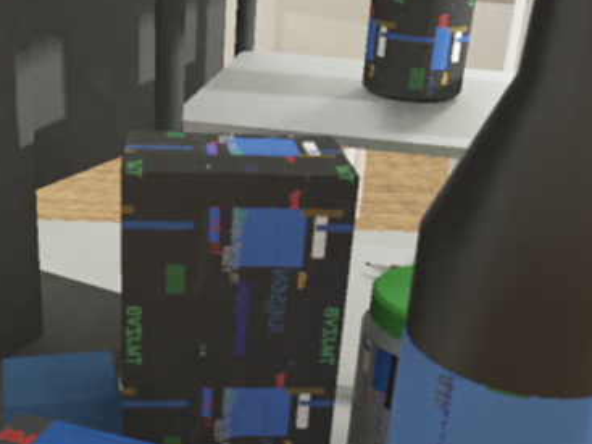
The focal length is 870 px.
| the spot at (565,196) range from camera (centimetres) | 24.7 |
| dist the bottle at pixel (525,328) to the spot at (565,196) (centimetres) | 3.9 |
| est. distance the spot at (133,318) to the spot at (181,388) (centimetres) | 3.9 |
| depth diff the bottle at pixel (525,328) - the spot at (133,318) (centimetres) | -9.7 |
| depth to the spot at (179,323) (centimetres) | 35.3 |
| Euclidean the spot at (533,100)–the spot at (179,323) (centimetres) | 16.9 |
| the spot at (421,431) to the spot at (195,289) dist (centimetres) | 11.3 |
